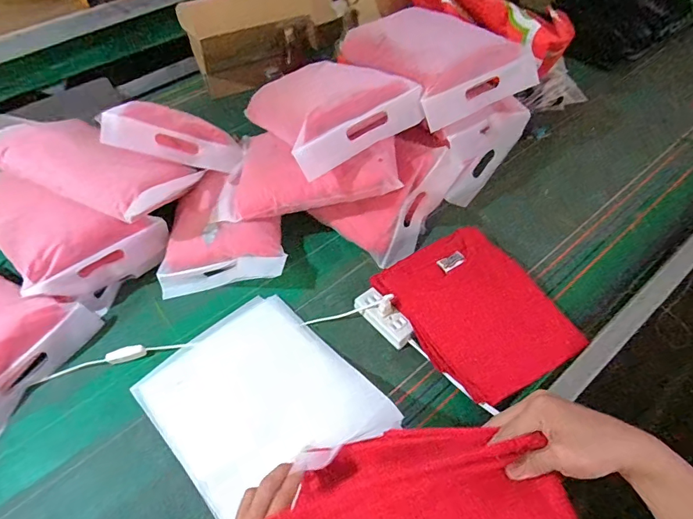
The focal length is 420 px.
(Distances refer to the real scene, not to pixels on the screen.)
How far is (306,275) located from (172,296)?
0.240 metres

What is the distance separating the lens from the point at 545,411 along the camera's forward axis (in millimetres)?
375

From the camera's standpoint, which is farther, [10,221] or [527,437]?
[10,221]

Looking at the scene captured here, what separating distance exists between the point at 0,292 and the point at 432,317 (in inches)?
28.27

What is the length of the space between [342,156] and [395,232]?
17.6cm

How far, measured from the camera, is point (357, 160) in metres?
0.709

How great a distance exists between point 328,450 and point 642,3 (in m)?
1.482

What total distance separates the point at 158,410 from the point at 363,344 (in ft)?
1.070

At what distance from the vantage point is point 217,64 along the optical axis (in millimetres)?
1079

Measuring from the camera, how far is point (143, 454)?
0.584 m

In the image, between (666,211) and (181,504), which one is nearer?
(181,504)

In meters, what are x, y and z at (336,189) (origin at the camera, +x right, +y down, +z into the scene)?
(-0.016, -0.115, 0.720)

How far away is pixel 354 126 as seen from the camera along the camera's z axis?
0.680 metres

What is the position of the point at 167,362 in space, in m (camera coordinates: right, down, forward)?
(-0.286, 0.166, 0.676)

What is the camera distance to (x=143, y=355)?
26.74 inches

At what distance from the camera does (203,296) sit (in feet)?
2.484

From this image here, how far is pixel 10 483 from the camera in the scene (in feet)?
1.892

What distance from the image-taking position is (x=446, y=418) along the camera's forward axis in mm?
592

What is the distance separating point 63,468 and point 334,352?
409mm

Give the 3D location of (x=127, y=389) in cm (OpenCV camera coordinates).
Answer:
(-34.1, 20.3, 65.5)

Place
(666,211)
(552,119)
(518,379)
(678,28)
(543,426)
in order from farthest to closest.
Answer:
(678,28), (552,119), (666,211), (518,379), (543,426)

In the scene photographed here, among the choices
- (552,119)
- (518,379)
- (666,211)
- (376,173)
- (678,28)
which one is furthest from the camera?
(678,28)
